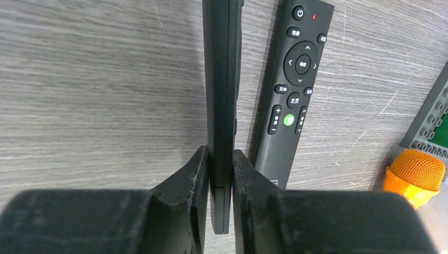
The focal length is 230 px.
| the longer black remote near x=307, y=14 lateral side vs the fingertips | right |
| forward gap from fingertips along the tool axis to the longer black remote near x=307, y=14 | 6.7 centimeters |
